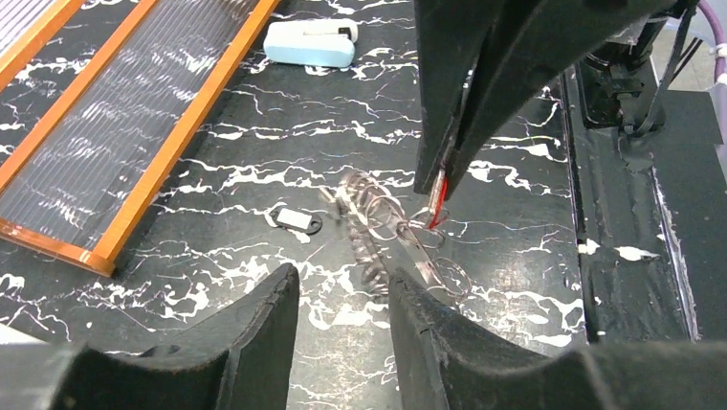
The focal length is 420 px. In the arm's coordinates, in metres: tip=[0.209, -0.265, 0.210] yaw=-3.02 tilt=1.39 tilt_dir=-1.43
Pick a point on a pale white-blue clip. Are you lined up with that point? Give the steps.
Pale white-blue clip: at (315, 43)
Going straight down, the gripper lands at: (373, 367)
Error right in the image ≈ -0.054 m
Error up in the image ≈ 0.341 m
Image right, in the arm's axes = (cos(yaw), sin(yaw)) = (cos(-3.02), sin(-3.02)) = (-0.993, -0.121)
Image up, in the arm's axes = (-sin(yaw), cos(yaw)) = (0.121, -0.993)
Move = error right · image right + error up · image up = -0.054 · (-0.993, -0.121) + 0.341 · (0.121, -0.993) = (0.095, -0.332) m
New position = tip + move = (0.209, -0.265) + (0.095, -0.332) = (0.304, -0.597) m
Length of the move = √(0.095² + (-0.332)²) = 0.345 m
Lined up (within 0.02 m)? 0.345 ≥ 0.02, so no
